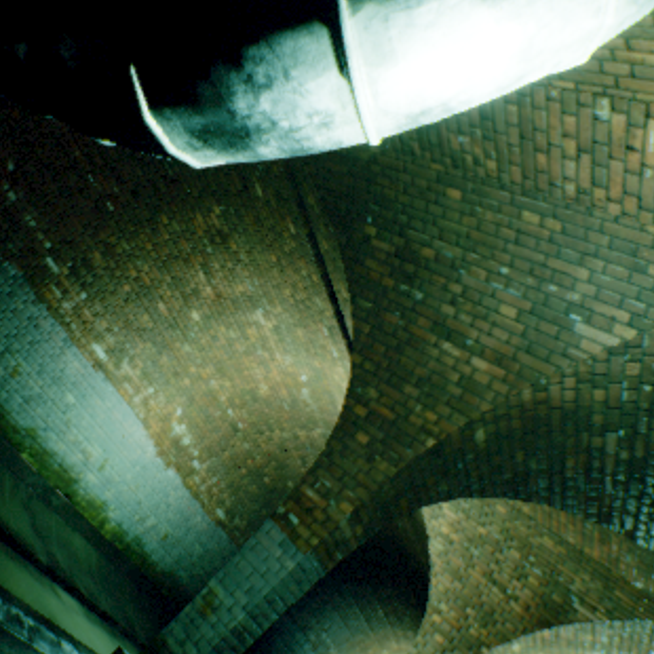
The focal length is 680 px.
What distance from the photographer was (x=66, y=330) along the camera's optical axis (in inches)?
344

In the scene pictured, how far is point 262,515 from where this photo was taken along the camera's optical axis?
542 inches

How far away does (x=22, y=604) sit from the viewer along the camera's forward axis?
19.3 feet

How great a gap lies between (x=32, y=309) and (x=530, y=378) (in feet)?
19.9

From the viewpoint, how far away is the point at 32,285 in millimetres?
8110

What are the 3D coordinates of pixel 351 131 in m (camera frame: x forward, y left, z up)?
(1.69, -0.05, 0.48)

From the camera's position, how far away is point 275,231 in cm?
787

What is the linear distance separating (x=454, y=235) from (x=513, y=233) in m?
0.50

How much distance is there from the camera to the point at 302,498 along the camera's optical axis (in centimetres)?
580

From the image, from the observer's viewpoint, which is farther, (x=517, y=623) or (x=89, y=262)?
(x=517, y=623)

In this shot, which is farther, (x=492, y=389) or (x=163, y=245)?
(x=163, y=245)

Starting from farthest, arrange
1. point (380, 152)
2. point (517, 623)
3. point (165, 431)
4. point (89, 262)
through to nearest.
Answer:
point (165, 431) > point (517, 623) > point (89, 262) > point (380, 152)

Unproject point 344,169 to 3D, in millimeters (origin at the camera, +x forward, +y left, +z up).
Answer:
(6092, -108, 1381)

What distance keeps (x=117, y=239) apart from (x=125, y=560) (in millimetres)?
6065

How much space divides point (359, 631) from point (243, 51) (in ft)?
65.2

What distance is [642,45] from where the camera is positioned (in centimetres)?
358

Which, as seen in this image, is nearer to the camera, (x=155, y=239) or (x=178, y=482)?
(x=155, y=239)

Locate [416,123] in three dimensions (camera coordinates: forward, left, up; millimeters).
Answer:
(1727, -201, 496)

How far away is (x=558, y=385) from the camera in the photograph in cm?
529

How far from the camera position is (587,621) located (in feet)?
28.2

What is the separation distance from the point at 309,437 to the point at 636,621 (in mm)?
5577

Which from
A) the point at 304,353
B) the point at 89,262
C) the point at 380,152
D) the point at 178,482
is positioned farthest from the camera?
the point at 178,482

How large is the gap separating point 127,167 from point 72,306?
2096 mm
